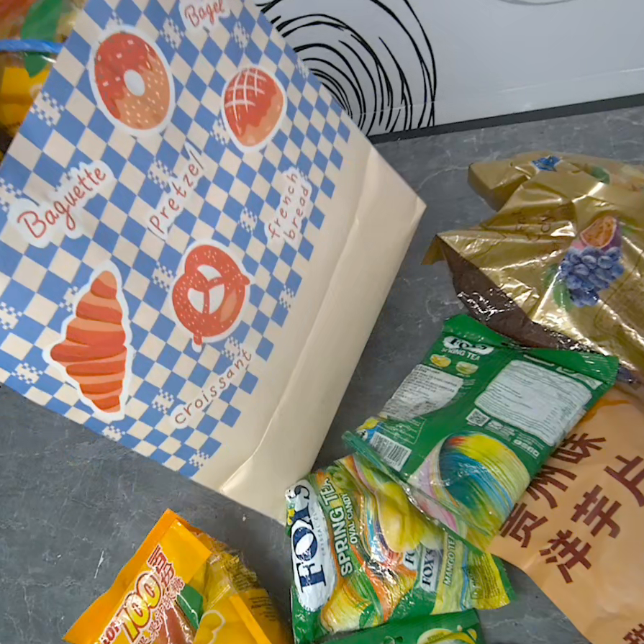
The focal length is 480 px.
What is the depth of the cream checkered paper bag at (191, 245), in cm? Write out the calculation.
Physical size ≈ 23.8 cm
Edge pixels: (92, 428), (295, 56)
Apparent size = √((295 − 92)² + (428 − 56)²) = 424 px
Depth = focal length × physical size ÷ apparent size = 480 × 23.8 ÷ 424 = 26.9 cm
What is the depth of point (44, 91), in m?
0.218
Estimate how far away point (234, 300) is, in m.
0.301
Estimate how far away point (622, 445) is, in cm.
31.0
